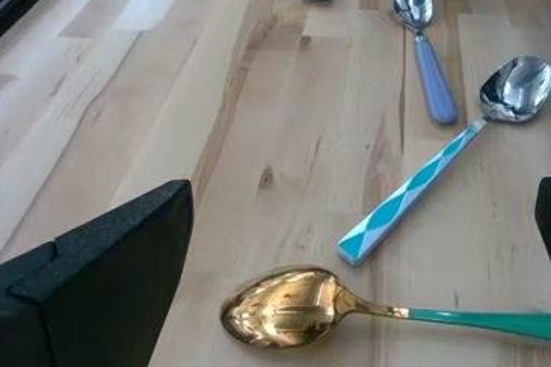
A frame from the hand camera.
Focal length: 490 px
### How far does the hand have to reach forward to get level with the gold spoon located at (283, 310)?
It's 9.1 cm.

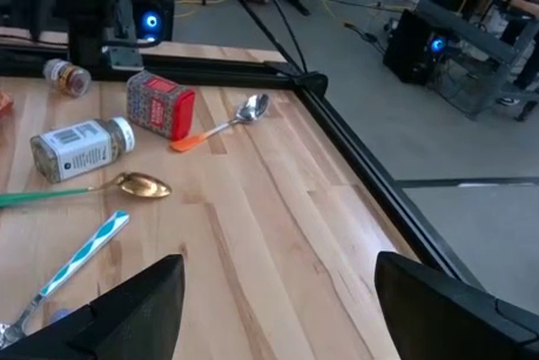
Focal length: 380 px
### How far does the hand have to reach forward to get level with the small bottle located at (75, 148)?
It's 32.0 cm.

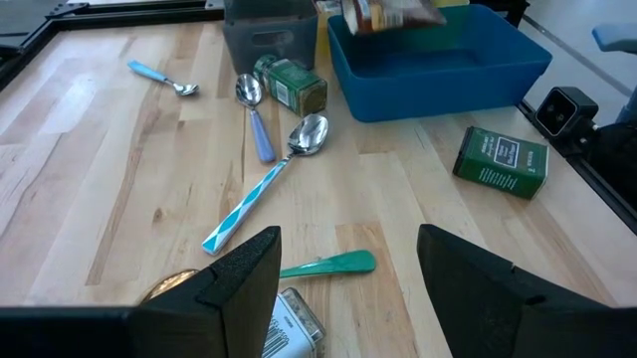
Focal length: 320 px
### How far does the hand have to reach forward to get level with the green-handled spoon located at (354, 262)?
It's 13.8 cm.

